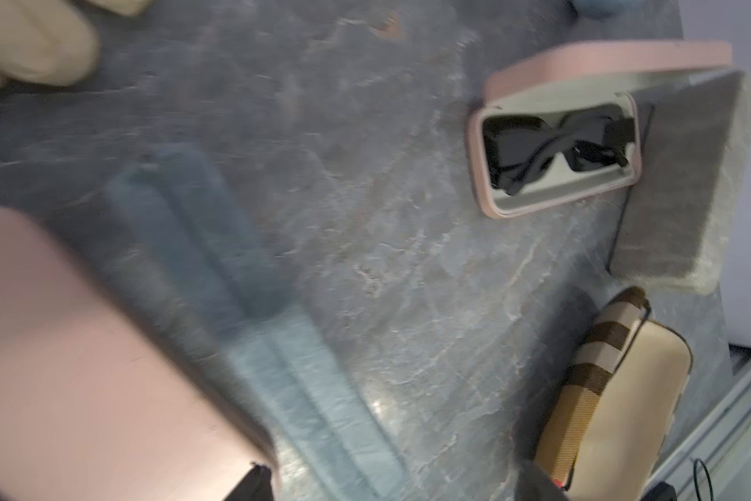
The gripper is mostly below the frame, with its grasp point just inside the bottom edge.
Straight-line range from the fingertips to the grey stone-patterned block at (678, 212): 0.304 m.
